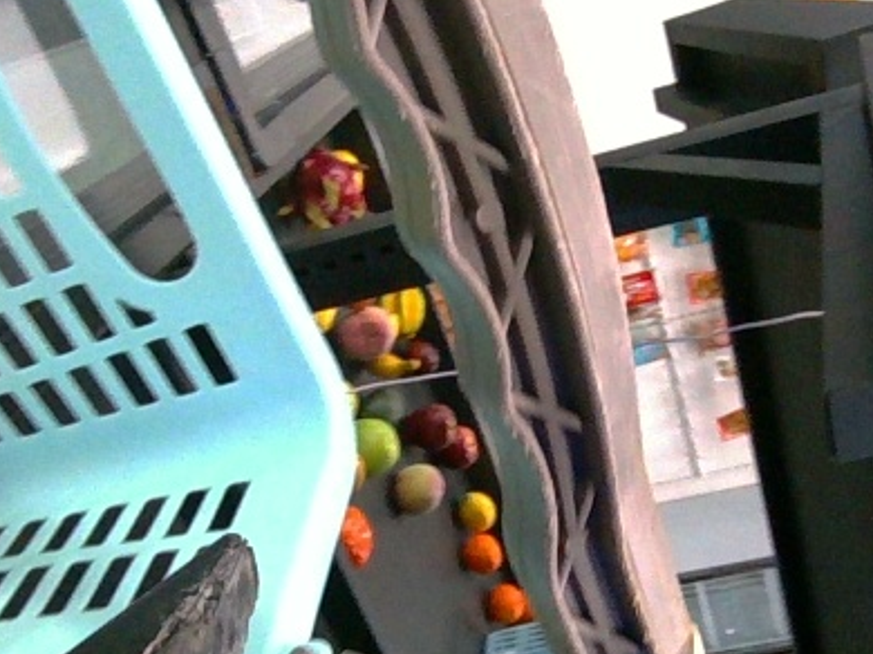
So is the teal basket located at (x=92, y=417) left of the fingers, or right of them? left
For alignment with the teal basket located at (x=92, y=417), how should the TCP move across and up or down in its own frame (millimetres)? left by 167, then down by 103
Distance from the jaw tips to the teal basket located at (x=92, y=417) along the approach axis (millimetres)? 199
